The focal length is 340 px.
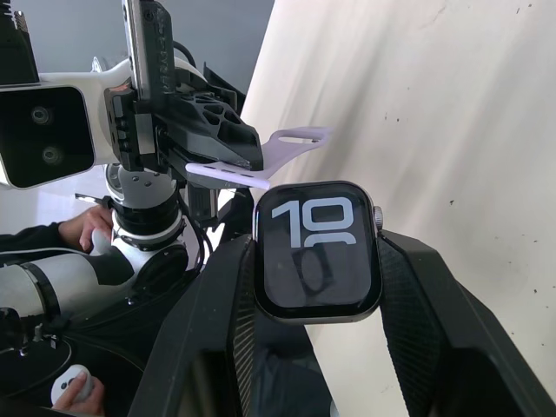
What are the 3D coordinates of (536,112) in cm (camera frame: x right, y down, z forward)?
(10.0, -3.7, 13.0)

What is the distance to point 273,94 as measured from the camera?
0.47m

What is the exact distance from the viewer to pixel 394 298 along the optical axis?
79 millimetres

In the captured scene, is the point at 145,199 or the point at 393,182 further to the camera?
the point at 145,199

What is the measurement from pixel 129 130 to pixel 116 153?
0.045 feet

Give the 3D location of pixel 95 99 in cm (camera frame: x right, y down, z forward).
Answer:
(-8.6, -5.2, 16.3)

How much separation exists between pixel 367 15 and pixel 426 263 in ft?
0.86

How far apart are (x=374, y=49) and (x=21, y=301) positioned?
0.35m

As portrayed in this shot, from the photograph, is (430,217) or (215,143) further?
(430,217)

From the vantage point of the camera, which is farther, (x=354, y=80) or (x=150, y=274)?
(x=150, y=274)

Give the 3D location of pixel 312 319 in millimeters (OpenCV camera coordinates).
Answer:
(9, 28, 88)

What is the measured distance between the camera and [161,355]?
60 millimetres

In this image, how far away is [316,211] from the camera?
98 millimetres

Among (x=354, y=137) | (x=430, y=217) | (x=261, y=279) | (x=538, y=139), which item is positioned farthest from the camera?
(x=354, y=137)

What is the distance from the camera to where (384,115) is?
0.22 meters

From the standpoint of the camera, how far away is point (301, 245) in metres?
0.09

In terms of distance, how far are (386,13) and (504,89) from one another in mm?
138

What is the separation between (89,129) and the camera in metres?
0.16

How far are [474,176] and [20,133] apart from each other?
195mm

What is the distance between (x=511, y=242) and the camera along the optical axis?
0.13 m

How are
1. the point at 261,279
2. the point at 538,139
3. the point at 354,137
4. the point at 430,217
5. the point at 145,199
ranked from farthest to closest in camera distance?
the point at 145,199 → the point at 354,137 → the point at 430,217 → the point at 538,139 → the point at 261,279

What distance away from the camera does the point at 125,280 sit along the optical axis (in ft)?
1.13

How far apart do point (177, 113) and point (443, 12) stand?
15.8cm
